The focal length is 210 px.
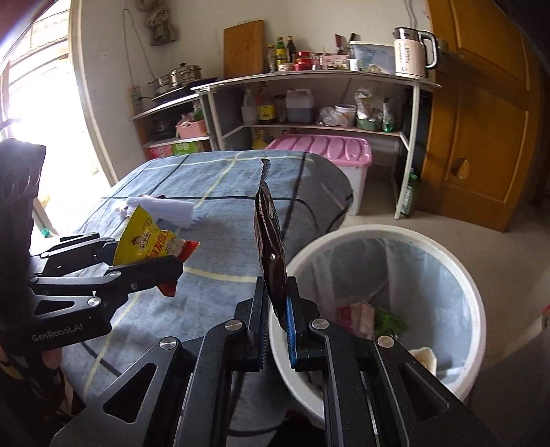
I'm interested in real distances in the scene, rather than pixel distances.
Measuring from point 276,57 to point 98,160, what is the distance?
136.2cm

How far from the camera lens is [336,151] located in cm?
91.8

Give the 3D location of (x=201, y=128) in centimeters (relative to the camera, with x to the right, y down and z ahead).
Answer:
(-40.5, -57.6, 103.8)

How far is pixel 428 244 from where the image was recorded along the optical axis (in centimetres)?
22.0

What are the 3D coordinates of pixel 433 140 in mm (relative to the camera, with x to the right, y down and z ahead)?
(789, -448, 749)

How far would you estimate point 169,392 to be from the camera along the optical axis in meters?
0.046

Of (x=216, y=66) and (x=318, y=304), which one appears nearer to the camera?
(x=318, y=304)

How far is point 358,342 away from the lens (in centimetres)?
6.9

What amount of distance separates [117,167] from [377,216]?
170.8cm

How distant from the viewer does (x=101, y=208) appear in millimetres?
410

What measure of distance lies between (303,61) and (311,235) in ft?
3.785

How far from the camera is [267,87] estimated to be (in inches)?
42.82

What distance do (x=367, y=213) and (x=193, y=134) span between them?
3.539 ft

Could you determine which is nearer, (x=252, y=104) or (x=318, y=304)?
(x=318, y=304)

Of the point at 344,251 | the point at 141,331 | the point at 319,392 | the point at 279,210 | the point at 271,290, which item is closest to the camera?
the point at 271,290

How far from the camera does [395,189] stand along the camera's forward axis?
3.575 ft

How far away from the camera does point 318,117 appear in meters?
1.087

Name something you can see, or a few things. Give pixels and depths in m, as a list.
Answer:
- yellow wrapper (144,241): 0.126 m
- brown sachet (270,248): 0.095 m
